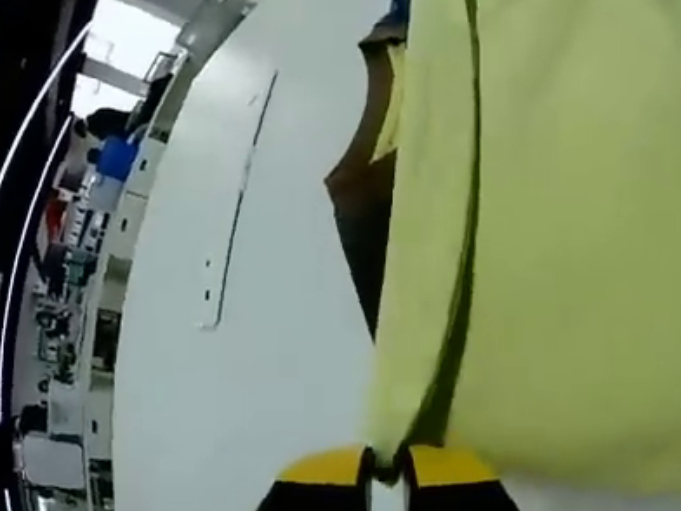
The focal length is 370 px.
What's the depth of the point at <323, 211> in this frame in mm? 222 mm
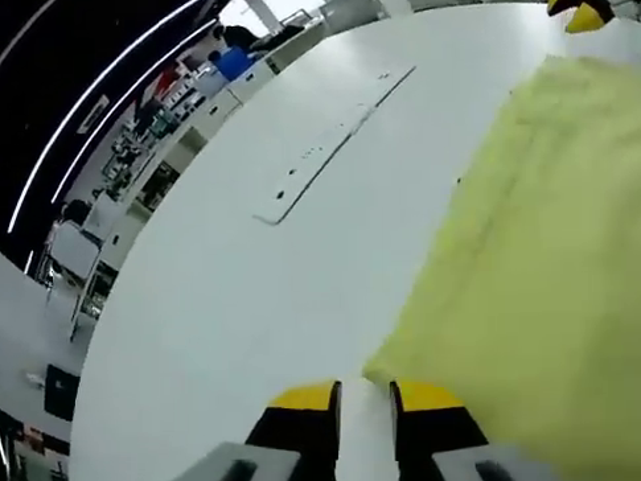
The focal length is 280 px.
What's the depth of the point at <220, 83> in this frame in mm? 2186 mm
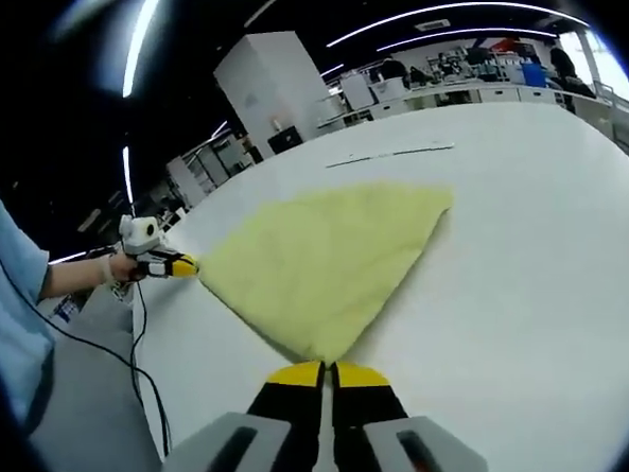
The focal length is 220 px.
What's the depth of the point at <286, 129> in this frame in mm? 2561 mm
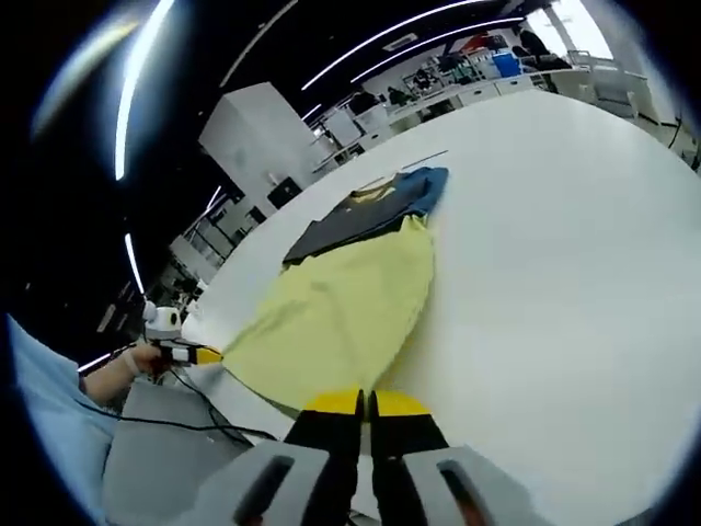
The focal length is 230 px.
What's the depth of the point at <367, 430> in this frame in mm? 133 mm
